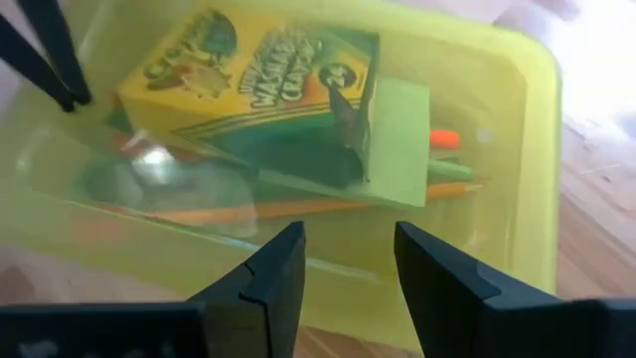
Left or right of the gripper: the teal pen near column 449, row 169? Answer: right
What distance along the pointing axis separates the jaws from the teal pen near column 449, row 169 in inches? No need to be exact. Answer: 3 inches
